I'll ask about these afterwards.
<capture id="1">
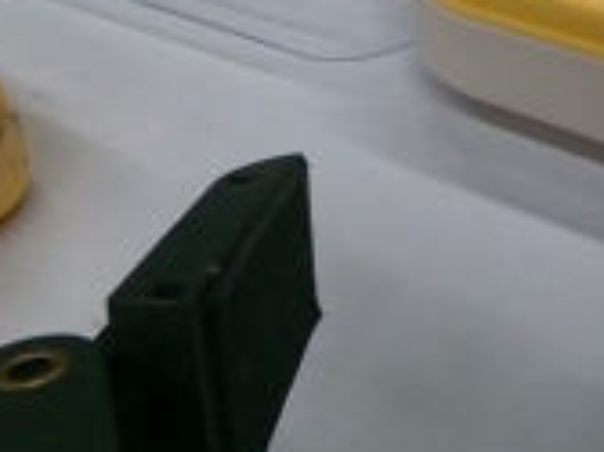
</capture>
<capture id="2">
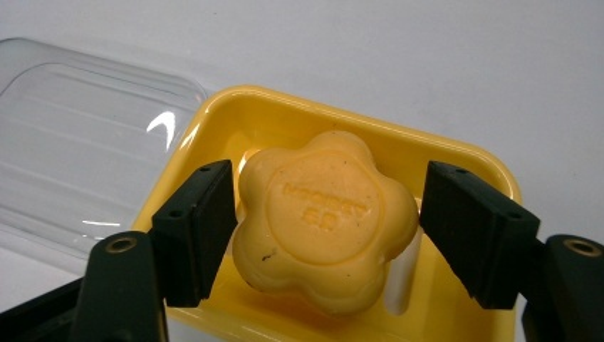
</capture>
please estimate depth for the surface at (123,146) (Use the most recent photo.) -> Close to 0.163 m.
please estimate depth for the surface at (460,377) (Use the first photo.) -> 0.124 m, roughly.
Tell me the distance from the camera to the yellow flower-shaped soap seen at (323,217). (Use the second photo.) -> It's roughly 0.098 m from the lens.
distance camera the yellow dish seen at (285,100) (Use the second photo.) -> Approximately 0.129 m.
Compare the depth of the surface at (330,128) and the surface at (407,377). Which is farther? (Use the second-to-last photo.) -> Looks like the surface at (330,128).
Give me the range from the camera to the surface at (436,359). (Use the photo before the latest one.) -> Roughly 0.126 m from the viewpoint.
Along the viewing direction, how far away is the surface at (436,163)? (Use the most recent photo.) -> The depth is 0.092 m.
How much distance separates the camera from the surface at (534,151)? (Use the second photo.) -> About 0.159 m.
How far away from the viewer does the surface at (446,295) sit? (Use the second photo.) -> Somewhere near 0.119 m.
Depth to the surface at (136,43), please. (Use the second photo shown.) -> I'd estimate 0.192 m.
